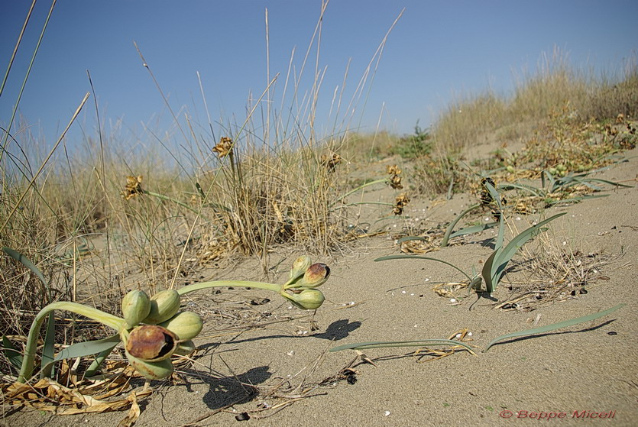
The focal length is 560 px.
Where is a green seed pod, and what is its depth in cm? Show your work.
Location: (151, 343)
Endpoints: (125, 343), (176, 343)
Apparent span = 176 − 125 = 51 px
Real span ≈ 3.4 cm
Distance from the camera = focal length × real span / apparent span = 560 × 3.4 / 51 = 37.3 cm
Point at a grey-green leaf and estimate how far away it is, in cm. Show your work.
Location: (555, 325)
Endpoints: (483, 351), (625, 304)
Apparent span = √((625 − 483)² + (351 − 304)²) = 150 px
Real span ≈ 13.5 cm
Distance from the camera = focal length × real span / apparent span = 560 × 13.5 / 150 = 50.4 cm
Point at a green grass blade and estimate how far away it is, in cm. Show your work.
Location: (398, 344)
Endpoints: (329, 350), (468, 345)
Apparent span = √((468 − 329)² + (350 − 345)²) = 139 px
Real span ≈ 12.5 cm
Distance from the camera = focal length × real span / apparent span = 560 × 12.5 / 139 = 50.4 cm
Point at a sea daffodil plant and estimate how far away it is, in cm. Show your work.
Location: (166, 319)
Endpoints: (22, 358), (327, 278)
Apparent span = √((327 − 22)² + (358 − 278)²) = 315 px
Real span ≈ 22.5 cm
Distance from the camera = focal length × real span / apparent span = 560 × 22.5 / 315 = 40.0 cm
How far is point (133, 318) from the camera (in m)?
0.39
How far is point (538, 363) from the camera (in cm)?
48.3
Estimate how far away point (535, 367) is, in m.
0.48
